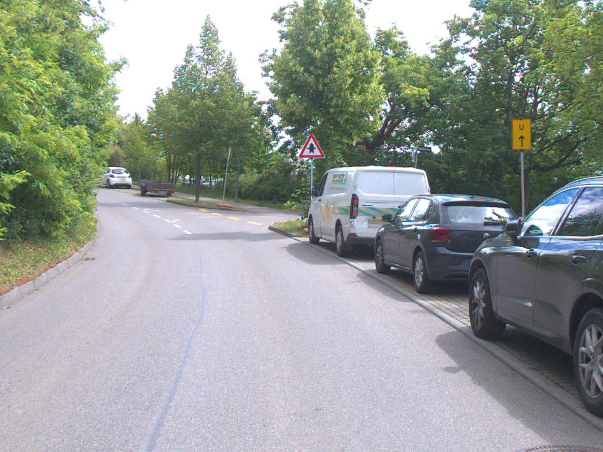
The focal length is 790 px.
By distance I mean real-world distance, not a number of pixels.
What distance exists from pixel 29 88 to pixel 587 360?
817cm

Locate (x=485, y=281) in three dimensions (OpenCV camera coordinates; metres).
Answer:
(1.99, 0.57, 8.48)

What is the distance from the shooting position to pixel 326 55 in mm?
24639

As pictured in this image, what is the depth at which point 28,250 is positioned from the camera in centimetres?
1411

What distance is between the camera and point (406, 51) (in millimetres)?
49508

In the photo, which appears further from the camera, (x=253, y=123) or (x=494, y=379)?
(x=253, y=123)

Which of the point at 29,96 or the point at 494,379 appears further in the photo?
the point at 29,96

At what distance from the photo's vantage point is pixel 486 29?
40.0 meters

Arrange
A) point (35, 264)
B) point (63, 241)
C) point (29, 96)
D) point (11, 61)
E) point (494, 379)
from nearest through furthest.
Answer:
point (494, 379) → point (29, 96) → point (11, 61) → point (35, 264) → point (63, 241)

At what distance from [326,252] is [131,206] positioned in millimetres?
24218

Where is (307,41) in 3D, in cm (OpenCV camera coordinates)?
(18, -552, 2455)

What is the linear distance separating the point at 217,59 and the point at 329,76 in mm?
18055

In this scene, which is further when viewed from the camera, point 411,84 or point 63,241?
point 411,84

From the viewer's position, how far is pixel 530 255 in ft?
23.1

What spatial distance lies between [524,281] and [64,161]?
10.4 meters

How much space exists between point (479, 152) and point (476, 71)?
221 inches

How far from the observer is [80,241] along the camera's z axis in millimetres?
18253

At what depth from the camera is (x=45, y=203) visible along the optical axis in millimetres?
14745

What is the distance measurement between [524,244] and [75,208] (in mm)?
10837

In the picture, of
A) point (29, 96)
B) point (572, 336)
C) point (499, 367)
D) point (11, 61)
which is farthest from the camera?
point (11, 61)

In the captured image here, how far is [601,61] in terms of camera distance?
2058cm

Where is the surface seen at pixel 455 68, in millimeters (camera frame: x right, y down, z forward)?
(9171, -8879, 46294)

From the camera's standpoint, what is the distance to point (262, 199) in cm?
4611
